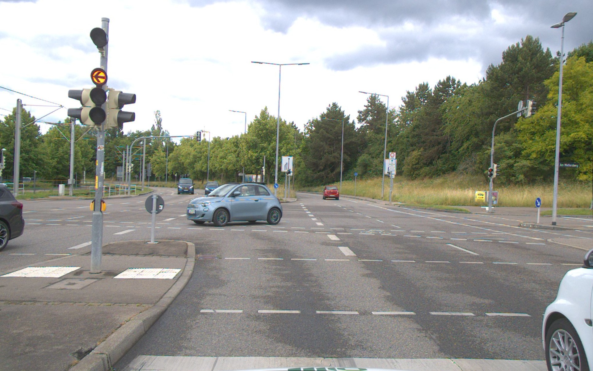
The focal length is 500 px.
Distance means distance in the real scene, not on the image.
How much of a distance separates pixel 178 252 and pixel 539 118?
46961 millimetres

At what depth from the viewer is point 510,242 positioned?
14.0 metres

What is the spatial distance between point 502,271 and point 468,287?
1964mm

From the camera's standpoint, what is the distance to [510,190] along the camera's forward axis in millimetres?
44894

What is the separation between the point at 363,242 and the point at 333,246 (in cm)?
134

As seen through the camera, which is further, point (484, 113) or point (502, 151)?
point (484, 113)

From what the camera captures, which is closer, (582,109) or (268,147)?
(582,109)

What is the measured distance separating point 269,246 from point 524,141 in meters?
44.7

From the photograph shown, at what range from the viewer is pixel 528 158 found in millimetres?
49206

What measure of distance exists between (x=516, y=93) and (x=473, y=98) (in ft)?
19.9

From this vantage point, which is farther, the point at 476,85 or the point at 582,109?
the point at 476,85

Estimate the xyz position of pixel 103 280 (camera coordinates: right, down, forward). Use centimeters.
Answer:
(-298, 141, 753)

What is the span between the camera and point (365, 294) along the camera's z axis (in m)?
7.05

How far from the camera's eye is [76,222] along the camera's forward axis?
18.3 meters

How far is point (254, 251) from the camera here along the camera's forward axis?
11.0 m

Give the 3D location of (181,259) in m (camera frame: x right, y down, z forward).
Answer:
(-2.33, 1.42, 9.67)

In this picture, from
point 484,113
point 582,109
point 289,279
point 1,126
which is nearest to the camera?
point 289,279

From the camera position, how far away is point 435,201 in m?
40.9

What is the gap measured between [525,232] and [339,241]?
322 inches

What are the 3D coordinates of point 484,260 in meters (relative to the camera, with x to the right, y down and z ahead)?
(3.86, 1.56, 10.52)

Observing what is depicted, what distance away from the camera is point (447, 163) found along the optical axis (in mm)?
69002

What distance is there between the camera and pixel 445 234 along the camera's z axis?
16206 millimetres

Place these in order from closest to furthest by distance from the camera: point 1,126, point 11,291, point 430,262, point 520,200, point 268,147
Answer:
1. point 11,291
2. point 430,262
3. point 520,200
4. point 268,147
5. point 1,126
